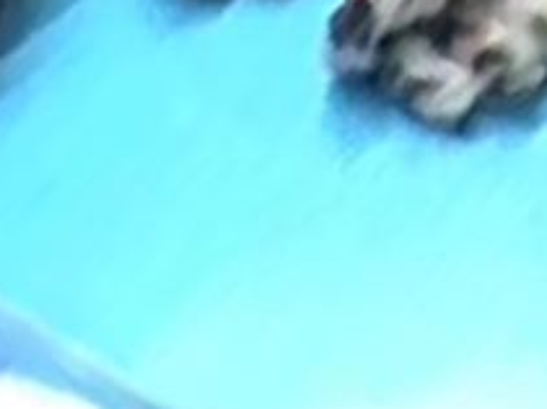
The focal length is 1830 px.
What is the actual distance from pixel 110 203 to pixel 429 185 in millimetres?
120

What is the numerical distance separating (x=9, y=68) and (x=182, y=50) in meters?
0.072

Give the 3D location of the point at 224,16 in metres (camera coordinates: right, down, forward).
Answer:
(-0.020, -0.078, 0.756)

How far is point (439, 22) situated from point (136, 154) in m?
0.126

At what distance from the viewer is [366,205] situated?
25.94 inches

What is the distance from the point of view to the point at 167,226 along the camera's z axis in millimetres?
674

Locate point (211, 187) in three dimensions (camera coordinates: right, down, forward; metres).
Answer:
(-0.023, -0.006, 0.688)

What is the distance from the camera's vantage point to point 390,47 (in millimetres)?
695

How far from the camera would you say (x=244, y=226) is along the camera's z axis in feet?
2.196

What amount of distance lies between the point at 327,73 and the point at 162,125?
68mm

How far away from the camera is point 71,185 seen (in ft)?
2.274

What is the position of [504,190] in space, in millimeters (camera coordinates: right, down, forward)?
(80, -5, 648)

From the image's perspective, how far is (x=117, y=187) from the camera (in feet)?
2.270

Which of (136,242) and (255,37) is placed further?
(255,37)

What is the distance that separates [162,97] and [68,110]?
38mm

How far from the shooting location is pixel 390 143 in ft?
2.236

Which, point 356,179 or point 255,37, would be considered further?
point 255,37

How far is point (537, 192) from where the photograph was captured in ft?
2.113

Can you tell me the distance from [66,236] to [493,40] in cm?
17.5

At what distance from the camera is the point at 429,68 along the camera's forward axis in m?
0.686
